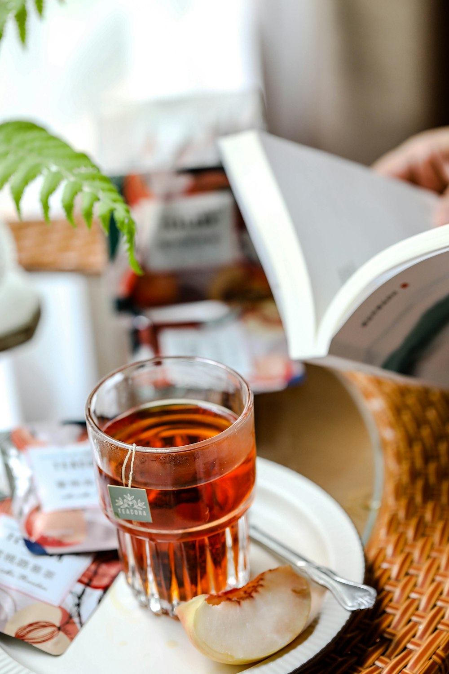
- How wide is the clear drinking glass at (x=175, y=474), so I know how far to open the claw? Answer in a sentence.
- The real-world width of the clear drinking glass at (x=175, y=474) is close to 7.4 cm.
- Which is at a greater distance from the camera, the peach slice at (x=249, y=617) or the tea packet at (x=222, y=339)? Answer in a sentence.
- Between the tea packet at (x=222, y=339) and the peach slice at (x=249, y=617), the one that lies farther from the camera is the tea packet.
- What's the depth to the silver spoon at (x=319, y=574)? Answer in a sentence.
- The camera depth at the silver spoon at (x=319, y=574) is 47.4 cm.
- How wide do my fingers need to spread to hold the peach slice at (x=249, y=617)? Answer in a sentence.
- The width across the peach slice at (x=249, y=617) works out to 3.3 cm.
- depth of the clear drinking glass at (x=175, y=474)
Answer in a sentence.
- In this image, the depth of the clear drinking glass at (x=175, y=474) is roughly 43.9 cm.
